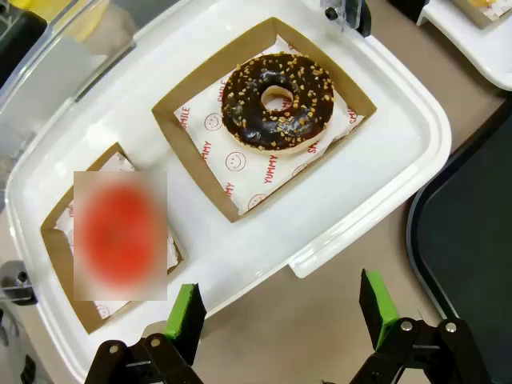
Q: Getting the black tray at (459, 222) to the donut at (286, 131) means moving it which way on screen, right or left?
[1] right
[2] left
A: 2
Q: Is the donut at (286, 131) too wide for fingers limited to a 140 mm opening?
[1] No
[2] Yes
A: 1
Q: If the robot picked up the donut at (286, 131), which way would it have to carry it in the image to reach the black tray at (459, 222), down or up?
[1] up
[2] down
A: 2
